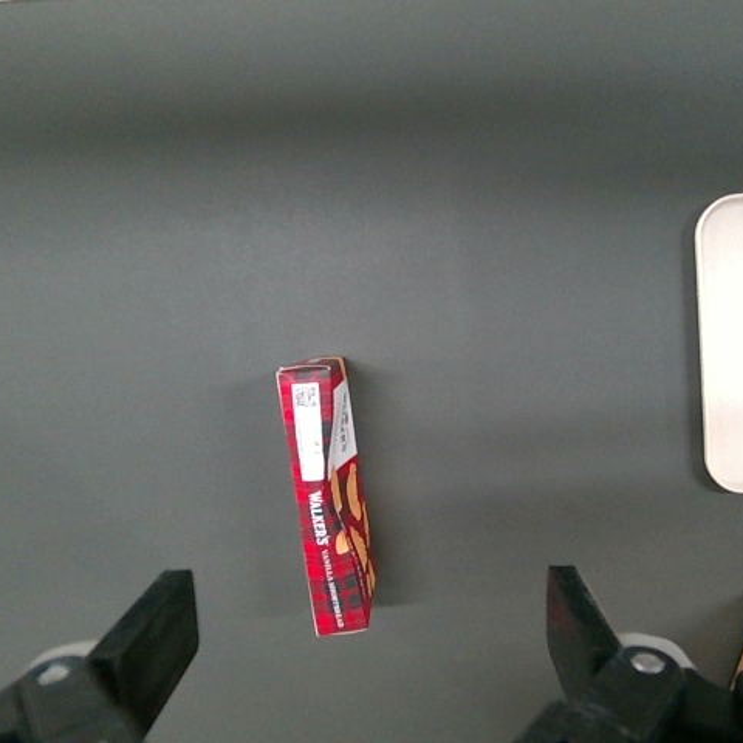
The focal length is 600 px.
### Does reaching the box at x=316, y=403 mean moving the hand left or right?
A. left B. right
A

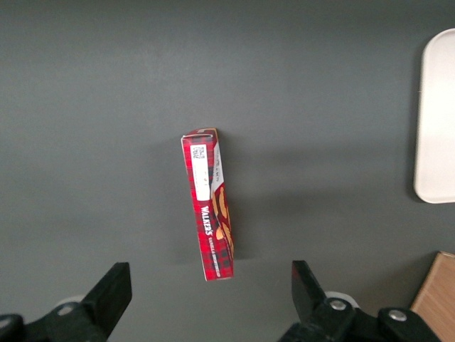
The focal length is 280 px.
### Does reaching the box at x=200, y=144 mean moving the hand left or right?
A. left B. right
A

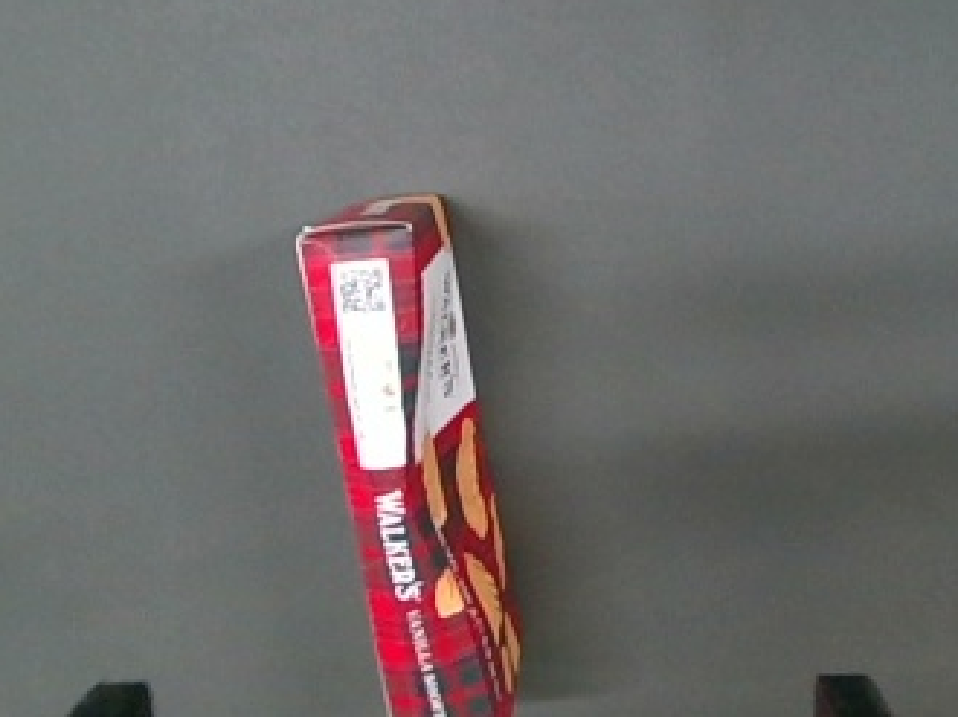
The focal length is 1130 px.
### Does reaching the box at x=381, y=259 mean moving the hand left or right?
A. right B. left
B

